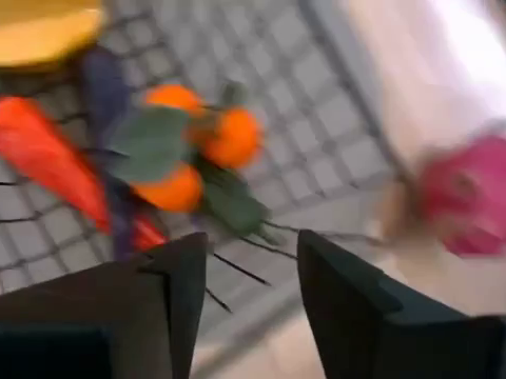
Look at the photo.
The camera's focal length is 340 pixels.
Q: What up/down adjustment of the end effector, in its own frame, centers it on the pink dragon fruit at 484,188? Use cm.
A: Down by 3.8 centimeters
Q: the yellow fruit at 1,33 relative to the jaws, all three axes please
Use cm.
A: Left by 13.1 centimeters, up by 7.2 centimeters and forward by 11.3 centimeters
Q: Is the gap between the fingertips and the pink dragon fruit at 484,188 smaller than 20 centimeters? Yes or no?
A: No
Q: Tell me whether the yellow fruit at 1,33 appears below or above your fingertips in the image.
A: Above
